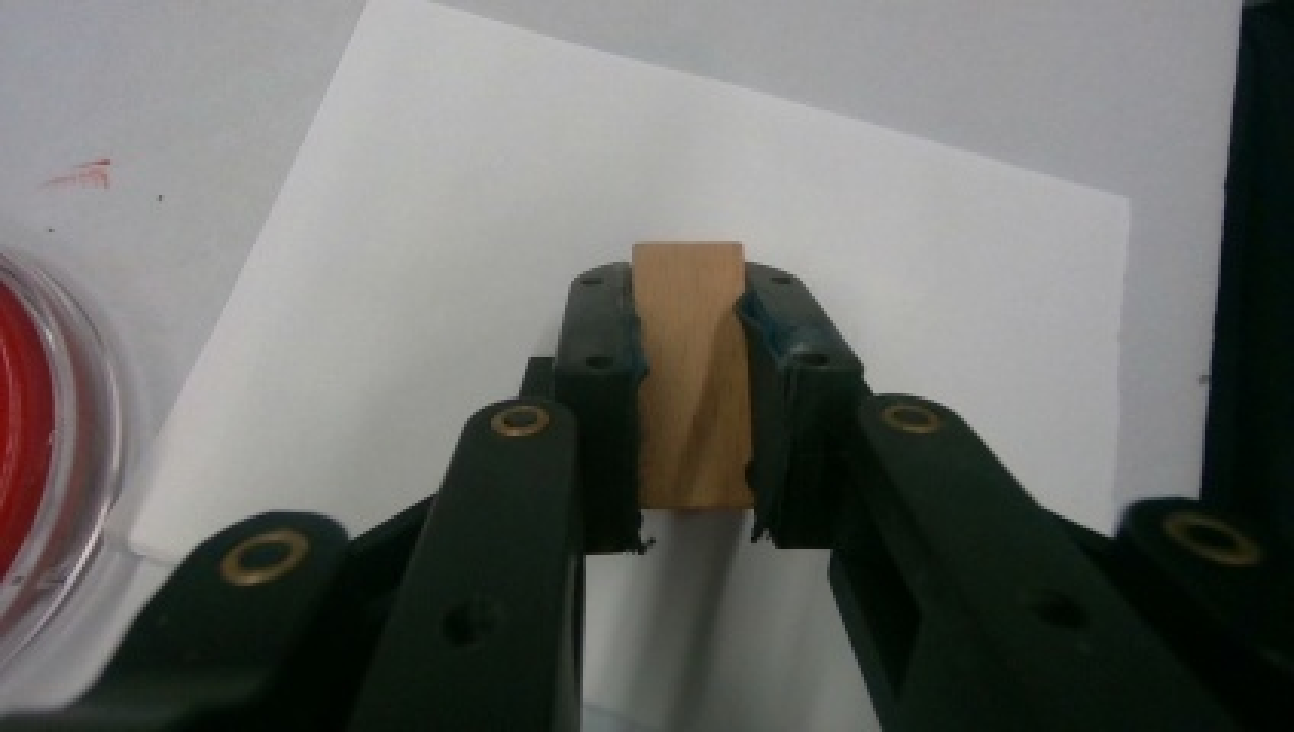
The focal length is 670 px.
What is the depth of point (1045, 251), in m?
0.113
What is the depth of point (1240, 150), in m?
0.116
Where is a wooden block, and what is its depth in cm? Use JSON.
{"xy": [691, 367], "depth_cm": 9.5}
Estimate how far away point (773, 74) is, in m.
0.120
